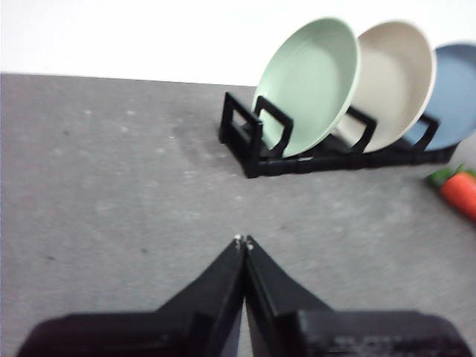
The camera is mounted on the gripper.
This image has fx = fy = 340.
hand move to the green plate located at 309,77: 0.10 meters to the right, 0.04 meters up, 0.40 meters forward.
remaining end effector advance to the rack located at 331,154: 0.39 meters.
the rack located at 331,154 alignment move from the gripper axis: 0.14 meters to the right, 0.08 meters down.
